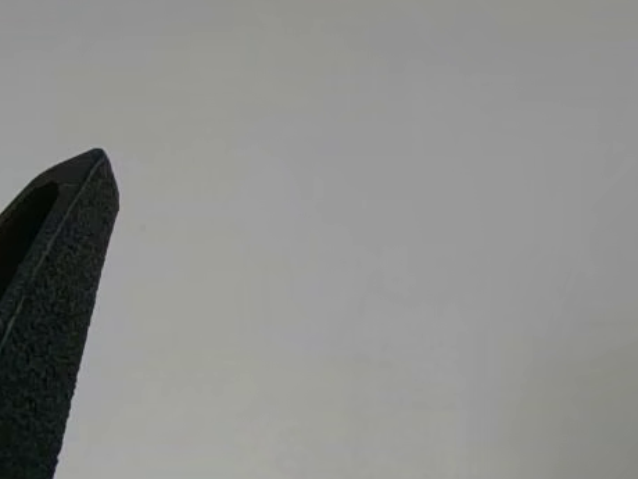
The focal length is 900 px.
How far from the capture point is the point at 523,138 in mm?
315

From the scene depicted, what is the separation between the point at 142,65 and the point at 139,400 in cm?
17.5

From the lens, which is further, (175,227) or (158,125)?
(158,125)

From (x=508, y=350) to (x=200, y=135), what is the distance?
0.159 m

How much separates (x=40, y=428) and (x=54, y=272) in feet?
0.054

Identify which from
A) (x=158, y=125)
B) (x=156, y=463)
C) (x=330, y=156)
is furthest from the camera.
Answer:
(x=158, y=125)

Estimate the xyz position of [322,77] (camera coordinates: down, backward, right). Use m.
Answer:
(-0.066, -0.365, 0.002)

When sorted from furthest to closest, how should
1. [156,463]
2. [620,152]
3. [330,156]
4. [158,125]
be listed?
[158,125] → [330,156] → [620,152] → [156,463]

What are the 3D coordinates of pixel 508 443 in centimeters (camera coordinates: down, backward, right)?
(5.4, -23.8, 5.1)

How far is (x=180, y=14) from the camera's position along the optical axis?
0.420m

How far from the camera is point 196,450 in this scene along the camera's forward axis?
0.851 ft

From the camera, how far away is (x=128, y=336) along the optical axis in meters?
0.295

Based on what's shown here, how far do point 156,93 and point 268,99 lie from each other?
5.2cm

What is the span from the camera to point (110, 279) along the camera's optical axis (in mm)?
313

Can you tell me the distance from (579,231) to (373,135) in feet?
0.295

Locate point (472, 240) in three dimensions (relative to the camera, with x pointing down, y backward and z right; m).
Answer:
(0.000, -0.288, 0.050)

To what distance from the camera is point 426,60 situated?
357mm

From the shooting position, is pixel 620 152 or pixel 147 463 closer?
pixel 147 463

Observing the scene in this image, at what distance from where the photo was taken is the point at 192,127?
36.0 centimetres

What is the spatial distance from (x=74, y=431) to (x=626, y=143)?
20.1 cm

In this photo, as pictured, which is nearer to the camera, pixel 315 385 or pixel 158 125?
pixel 315 385

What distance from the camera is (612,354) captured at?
9.77 inches

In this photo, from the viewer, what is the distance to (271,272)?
0.298 meters
